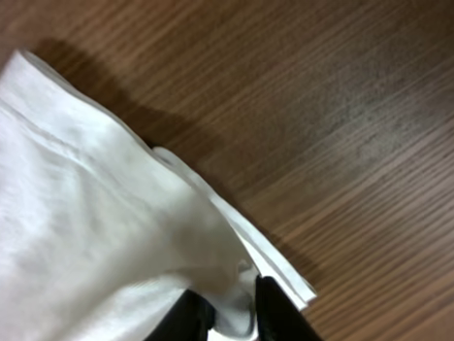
Estimate the left/right move needed to align the gripper with the fabric near [81, 226]. Use centimetres. Compared with the fingertips, the fabric near [81, 226] sits off to the side by 7.6 centimeters left.
Along the tool's pointing axis, how far past the tip is the fabric near [81, 226] in centimetres? The remaining forward travel before the fingers are even with the fabric near [81, 226] is 5.7 centimeters.
